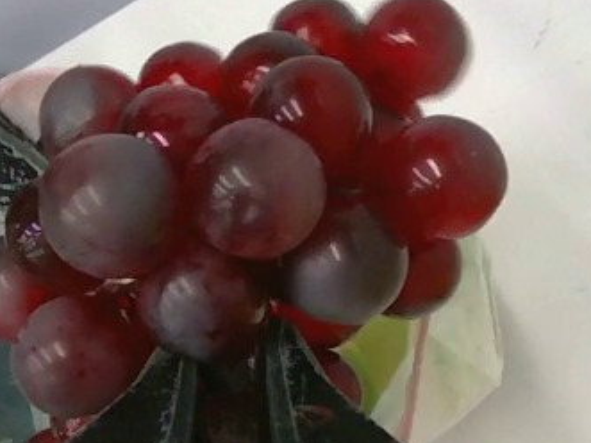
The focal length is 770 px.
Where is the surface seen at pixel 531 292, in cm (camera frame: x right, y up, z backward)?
(12.6, -3.8, -42.7)

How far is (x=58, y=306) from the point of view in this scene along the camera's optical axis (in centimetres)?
12.8

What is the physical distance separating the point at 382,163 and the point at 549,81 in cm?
39.7

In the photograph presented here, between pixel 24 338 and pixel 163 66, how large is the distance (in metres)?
0.060

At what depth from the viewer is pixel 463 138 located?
12.9 cm

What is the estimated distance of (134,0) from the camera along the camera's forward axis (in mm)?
736

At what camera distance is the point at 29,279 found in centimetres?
13.5

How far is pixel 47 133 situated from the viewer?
0.487 ft

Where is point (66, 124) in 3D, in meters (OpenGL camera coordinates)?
(-0.044, 0.019, -0.143)

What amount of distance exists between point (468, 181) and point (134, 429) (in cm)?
6.8

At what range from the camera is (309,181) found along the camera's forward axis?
11.9 centimetres

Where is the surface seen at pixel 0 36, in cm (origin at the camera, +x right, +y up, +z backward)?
(-28.1, 17.6, -70.8)

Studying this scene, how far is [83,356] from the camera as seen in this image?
12.4 cm

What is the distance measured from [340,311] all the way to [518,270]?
12.93 inches

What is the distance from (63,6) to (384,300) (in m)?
0.664

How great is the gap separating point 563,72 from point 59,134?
415mm

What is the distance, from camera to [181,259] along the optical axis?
4.76 inches

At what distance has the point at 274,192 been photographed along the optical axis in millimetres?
115
